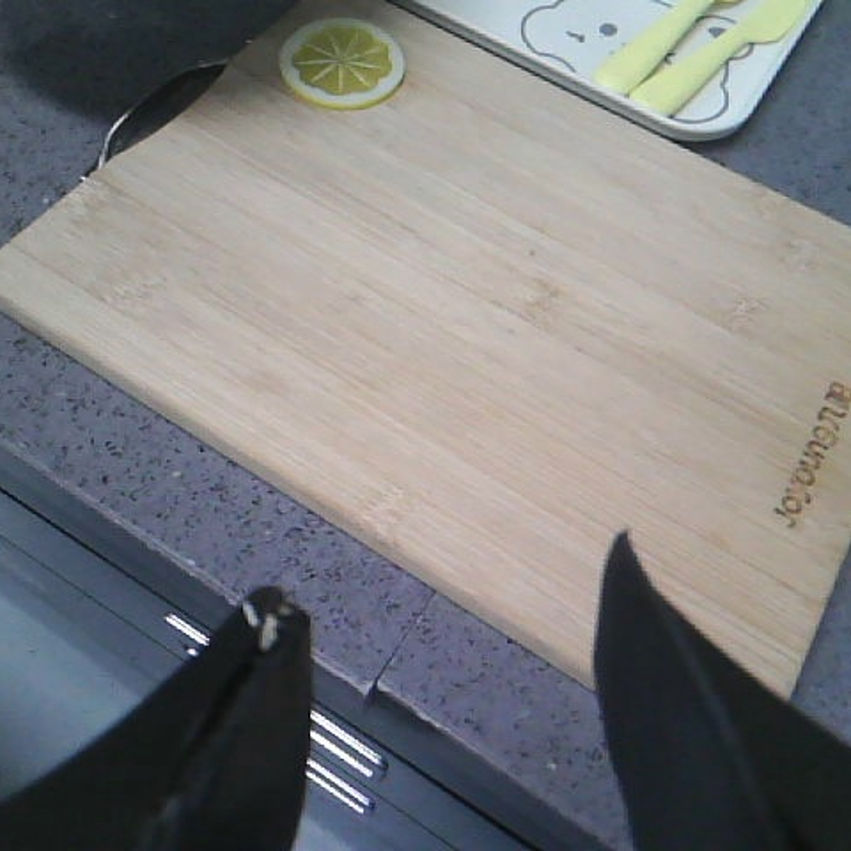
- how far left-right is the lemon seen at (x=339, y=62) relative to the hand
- 0.048 m left.
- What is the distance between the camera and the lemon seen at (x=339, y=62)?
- 0.407 m.
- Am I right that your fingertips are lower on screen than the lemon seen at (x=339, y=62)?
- Yes.
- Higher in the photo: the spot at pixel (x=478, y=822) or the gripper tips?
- The gripper tips.
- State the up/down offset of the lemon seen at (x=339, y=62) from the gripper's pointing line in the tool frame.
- 0.077 m up.
